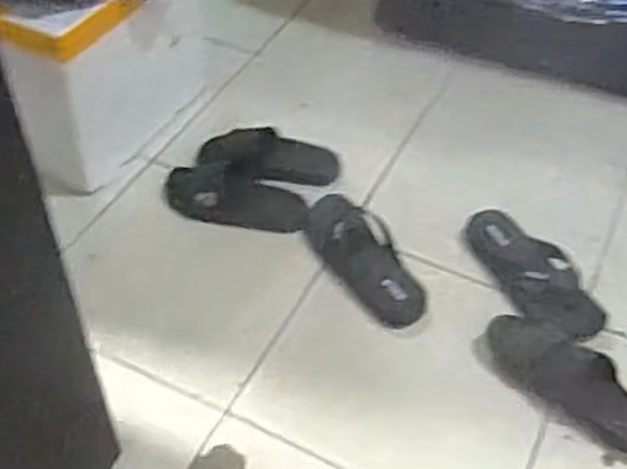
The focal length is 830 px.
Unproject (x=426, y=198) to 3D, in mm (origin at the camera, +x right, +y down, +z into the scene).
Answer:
(199, -65, 1481)

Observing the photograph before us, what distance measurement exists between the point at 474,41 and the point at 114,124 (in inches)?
32.23

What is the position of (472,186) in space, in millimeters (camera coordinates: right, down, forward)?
(288, -88, 1519)

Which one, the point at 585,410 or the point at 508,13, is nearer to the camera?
the point at 585,410

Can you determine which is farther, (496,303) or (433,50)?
(433,50)

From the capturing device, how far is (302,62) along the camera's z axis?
1751mm

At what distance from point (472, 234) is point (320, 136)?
34.5cm

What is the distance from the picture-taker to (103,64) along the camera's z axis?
1.354 meters

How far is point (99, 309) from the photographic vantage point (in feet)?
4.304

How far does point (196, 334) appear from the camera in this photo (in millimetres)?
1311

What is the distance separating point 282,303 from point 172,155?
0.378 m

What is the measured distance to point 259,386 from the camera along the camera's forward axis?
121.3 cm

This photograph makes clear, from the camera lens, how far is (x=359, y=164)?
1.518 meters

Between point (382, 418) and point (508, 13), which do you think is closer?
point (382, 418)

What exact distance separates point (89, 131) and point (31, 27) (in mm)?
230

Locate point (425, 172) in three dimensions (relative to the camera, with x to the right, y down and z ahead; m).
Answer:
(0.203, -0.115, 1.526)

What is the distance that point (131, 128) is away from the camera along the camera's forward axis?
4.861 ft

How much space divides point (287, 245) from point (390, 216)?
0.616 ft

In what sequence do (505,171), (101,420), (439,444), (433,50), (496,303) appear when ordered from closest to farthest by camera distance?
(101,420) < (439,444) < (496,303) < (505,171) < (433,50)

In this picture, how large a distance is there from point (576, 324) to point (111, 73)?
2.777 ft

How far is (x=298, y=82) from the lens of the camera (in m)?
1.691

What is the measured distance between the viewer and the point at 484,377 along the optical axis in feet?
4.074

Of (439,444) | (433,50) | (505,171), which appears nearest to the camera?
(439,444)
